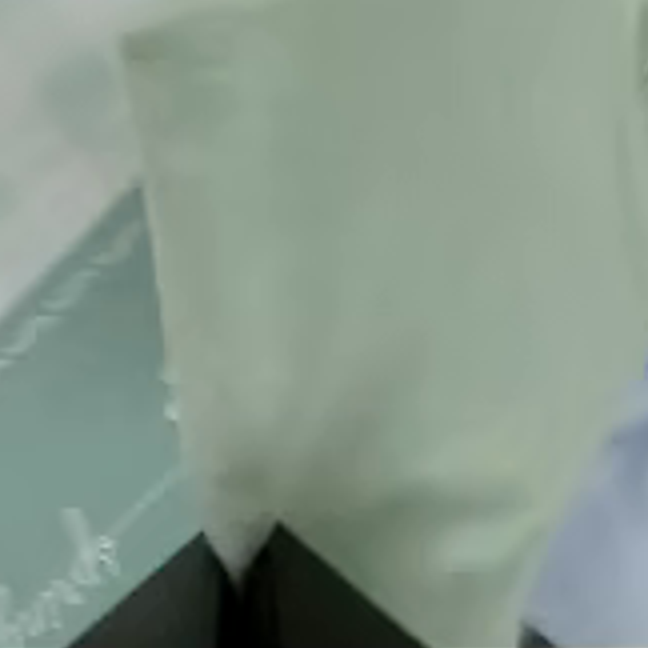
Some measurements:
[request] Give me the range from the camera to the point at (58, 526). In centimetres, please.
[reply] 48.3 centimeters
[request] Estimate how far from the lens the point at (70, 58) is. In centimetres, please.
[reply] 47.5 centimeters
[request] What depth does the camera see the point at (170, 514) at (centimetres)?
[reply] 47.4 centimeters
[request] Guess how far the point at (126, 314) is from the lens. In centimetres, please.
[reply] 47.3 centimeters
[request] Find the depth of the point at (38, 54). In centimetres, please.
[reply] 47.7 centimeters
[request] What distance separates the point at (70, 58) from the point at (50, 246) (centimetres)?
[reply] 9.8 centimeters
